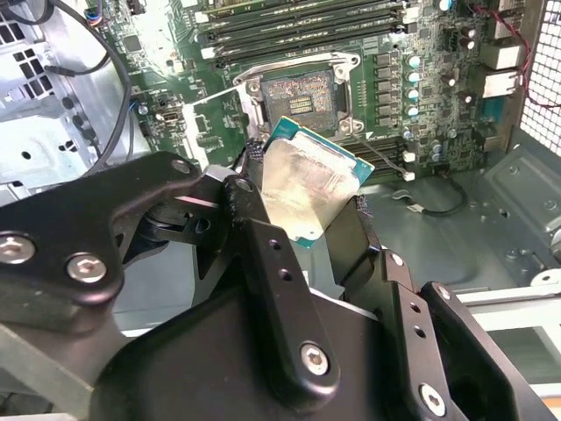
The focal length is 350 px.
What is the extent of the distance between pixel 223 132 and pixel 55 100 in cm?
12.9

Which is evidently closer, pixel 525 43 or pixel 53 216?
pixel 53 216

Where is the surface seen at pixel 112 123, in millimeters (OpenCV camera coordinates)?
(-154, -80, 321)

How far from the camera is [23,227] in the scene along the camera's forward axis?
0.201 feet

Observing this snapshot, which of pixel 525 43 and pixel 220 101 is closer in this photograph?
pixel 525 43

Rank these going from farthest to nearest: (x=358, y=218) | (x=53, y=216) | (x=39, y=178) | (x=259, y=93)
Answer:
(x=259, y=93)
(x=39, y=178)
(x=358, y=218)
(x=53, y=216)

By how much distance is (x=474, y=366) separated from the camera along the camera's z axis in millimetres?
89

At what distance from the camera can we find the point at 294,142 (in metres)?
0.14

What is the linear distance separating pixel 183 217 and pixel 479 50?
0.899 ft

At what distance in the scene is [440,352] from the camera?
100mm

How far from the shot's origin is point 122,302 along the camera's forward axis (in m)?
0.27

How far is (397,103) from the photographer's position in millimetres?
291

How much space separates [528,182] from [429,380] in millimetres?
228

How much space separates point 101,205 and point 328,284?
19.9 cm

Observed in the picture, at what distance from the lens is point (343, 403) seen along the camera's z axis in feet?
0.21

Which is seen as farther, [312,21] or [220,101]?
[220,101]

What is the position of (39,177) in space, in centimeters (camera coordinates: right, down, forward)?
(-17.1, -2.2, 24.5)

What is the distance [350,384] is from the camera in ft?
0.22

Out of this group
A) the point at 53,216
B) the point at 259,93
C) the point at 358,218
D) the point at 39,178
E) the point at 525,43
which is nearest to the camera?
the point at 53,216

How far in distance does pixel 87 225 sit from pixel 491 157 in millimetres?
332

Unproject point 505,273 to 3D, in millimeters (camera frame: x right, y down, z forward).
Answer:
(151, 43, 230)

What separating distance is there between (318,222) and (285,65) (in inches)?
6.62

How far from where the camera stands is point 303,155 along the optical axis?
13.8 cm
